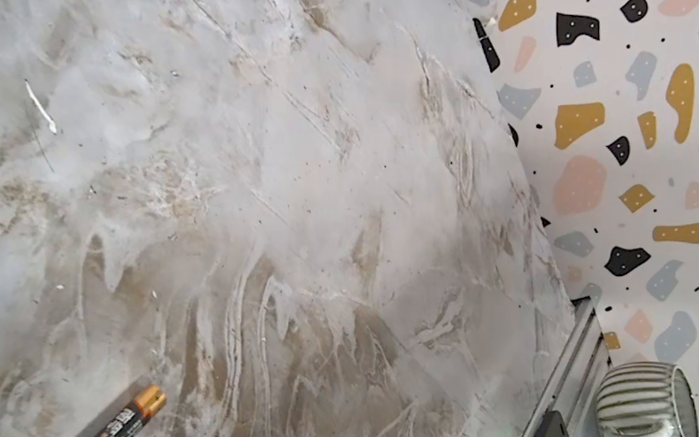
Compared with point (480, 80), is point (184, 273) closer to the camera? Answer yes or no.
=> Yes.
Please tell me the depth of point (518, 213) as seen from the camera. Answer in a sentence.
=> Point (518, 213) has a depth from the camera of 60cm.
Is point (426, 158) nearer the camera than point (552, 300), or is it the reverse? Answer in a sentence.
=> In the comparison between point (426, 158) and point (552, 300), the closer to the camera is point (426, 158).
Measure point (552, 300) to point (184, 273), straight line. Answer in a sentence.
=> The 3D distance between point (552, 300) and point (184, 273) comes to 45cm.
How far is point (261, 1) from where the picture was taken? Answer in a sentence.
=> The depth of point (261, 1) is 37cm.
Judging from the image, how far is point (514, 382) from point (261, 1)? Answer in a sentence.
=> Point (514, 382) and point (261, 1) are 33cm apart.
How far are point (426, 158) and point (518, 213) from each other? Answer in a sentence.
=> From point (426, 158) to point (518, 213) it is 17cm.
